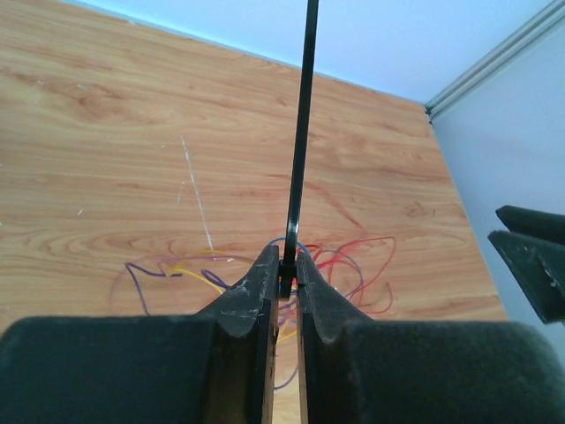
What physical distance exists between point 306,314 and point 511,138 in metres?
0.791

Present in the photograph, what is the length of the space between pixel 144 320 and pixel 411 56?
774 millimetres

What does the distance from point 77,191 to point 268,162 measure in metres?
0.245

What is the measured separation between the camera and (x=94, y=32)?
443 mm

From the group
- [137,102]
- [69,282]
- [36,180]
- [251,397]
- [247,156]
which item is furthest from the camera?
[247,156]

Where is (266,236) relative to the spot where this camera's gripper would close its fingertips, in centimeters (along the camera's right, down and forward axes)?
(-2.7, 0.9, 29.6)

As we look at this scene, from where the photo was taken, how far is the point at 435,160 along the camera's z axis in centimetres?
73.0

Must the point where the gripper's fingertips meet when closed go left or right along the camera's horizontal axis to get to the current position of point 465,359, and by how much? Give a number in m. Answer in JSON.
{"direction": "right", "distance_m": 0.017}

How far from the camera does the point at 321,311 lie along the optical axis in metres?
0.083

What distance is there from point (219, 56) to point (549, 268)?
1.656ft

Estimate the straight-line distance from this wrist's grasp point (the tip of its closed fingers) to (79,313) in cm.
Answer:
26.0

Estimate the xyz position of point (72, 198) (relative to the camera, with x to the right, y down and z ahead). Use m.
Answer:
(-0.220, -0.017, 0.350)

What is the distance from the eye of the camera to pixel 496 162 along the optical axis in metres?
0.726

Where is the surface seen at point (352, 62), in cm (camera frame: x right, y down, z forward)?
(12.6, -29.8, 66.9)

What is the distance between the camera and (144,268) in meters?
0.356

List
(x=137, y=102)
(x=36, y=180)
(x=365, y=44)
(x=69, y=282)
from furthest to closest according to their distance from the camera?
(x=365, y=44) > (x=137, y=102) > (x=36, y=180) > (x=69, y=282)

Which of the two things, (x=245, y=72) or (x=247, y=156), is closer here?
(x=247, y=156)

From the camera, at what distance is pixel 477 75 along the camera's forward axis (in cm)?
74.8

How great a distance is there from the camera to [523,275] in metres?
0.278

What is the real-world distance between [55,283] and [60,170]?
0.392ft

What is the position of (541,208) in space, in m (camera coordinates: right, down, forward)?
(0.486, -0.014, 0.653)

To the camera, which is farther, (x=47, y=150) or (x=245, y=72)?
(x=245, y=72)

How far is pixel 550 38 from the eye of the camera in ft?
2.125

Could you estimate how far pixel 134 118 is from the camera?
42.1cm

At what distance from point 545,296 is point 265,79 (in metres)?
0.481

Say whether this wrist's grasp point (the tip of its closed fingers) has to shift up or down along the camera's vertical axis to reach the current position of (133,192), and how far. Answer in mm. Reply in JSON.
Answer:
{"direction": "up", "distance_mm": 44}

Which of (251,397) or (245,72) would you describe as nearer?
(251,397)
